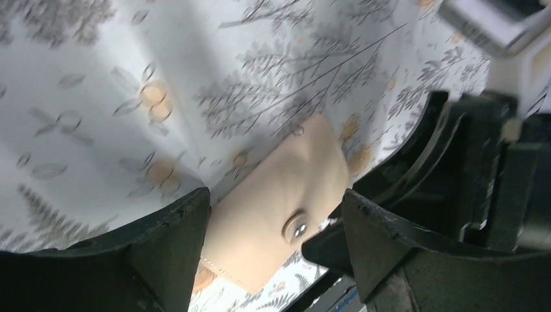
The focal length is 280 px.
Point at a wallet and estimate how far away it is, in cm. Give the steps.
Position in the image: (270, 214)
Endpoints: (214, 272), (339, 145)
Size in pixels = sqrt((339 - 214)**2 + (272 - 145)**2) = 178 px
Physical size ~ 12.0 cm
Depth = focal length * physical size / size in pixels = 280 * 12.0 / 178 = 18.9 cm
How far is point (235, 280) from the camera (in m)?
0.194
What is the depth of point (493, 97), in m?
0.129
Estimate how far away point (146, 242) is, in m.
0.080
